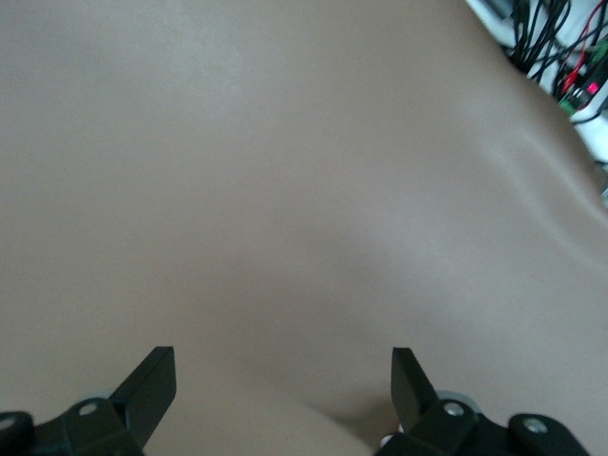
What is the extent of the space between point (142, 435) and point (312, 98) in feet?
1.456

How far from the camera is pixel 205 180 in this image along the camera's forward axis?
50.4 centimetres

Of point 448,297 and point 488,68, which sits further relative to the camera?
point 448,297

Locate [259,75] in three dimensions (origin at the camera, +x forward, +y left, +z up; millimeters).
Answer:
(477, 61, 203)

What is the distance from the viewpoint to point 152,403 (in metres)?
0.132

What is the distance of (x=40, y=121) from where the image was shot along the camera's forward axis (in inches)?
18.53

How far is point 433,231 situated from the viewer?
0.546 m

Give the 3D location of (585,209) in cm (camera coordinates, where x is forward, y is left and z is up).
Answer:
(55.6, -42.5, 3.4)

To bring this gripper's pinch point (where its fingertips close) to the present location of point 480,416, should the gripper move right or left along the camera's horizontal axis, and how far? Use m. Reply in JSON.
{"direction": "right", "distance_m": 0.061}

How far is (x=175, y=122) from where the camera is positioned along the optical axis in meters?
0.483

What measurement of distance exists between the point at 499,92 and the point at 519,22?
0.337 feet

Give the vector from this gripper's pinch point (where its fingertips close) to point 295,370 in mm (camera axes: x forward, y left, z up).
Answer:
(421, 7, -159)

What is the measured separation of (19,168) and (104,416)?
0.515 meters

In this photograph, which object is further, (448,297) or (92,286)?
(448,297)

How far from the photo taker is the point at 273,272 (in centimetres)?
54.3

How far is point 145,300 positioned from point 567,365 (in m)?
0.698

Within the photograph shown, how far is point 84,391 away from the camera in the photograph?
569mm

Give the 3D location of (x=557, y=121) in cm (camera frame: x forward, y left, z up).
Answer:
(52.1, -35.8, 15.8)

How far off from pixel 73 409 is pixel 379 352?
53.5cm

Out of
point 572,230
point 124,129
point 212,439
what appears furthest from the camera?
point 212,439

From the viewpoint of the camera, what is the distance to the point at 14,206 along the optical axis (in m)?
0.494

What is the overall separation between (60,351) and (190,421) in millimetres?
227

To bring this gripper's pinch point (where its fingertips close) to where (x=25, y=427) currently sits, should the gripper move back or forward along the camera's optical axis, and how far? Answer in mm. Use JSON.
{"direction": "back", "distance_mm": 63}

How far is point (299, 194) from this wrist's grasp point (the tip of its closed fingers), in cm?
37.2

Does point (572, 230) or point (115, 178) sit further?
point (572, 230)

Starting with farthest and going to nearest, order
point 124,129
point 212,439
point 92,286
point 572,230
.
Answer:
point 212,439, point 572,230, point 92,286, point 124,129

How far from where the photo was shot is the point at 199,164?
499 millimetres
